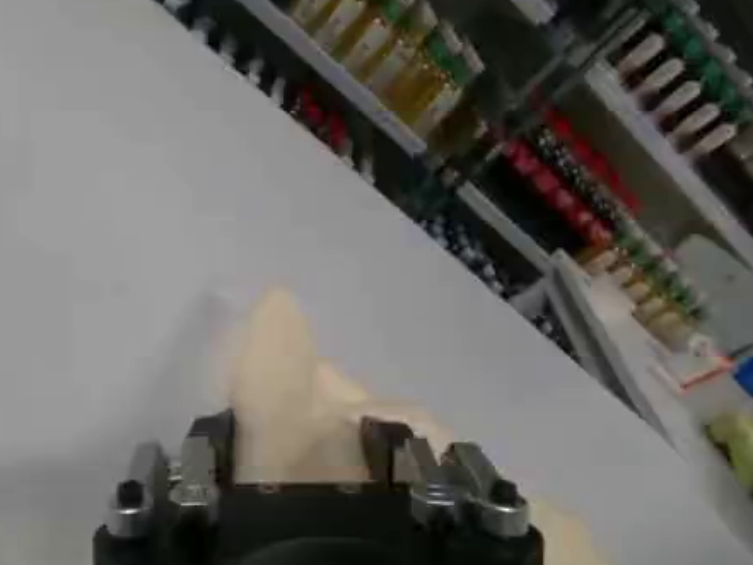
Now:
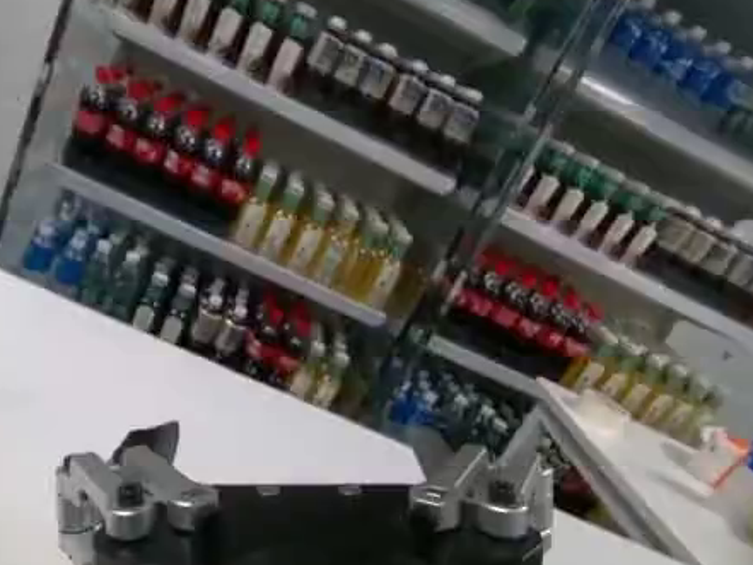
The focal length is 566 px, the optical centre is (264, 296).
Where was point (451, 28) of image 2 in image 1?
out of view
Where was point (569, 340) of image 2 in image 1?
[596, 222]
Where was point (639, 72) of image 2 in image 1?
out of view
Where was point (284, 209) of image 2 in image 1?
out of view
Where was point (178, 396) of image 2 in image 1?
[259, 136]
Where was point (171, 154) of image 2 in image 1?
out of view
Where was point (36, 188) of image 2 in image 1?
out of view
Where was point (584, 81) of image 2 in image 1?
out of view
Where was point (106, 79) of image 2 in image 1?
out of view
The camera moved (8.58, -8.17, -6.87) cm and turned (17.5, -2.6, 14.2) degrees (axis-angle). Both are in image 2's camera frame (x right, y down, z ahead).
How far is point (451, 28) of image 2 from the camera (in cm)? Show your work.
Match in image 1: out of view, so can't triangulate
Depth by eye: about 131.1 cm
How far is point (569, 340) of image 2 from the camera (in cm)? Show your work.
Match in image 1: (596, 222)
Lens distortion: small
Without the rotation = (596, 222) rotated by (-17.5, 2.6, -14.2) degrees = (618, 311)
Shift in x = 618 - 569 = 49 px
Pixels from centre = 618 - 264 = 354 px
Depth = (focal length * move right - pixels from centre * move ahead) / shift = (566 * 8.58 - 354 * (-6.87)) / 49 = (4856.28 - (-2431.98)) / 49 = 7288.26 / 49 = 148.7 cm
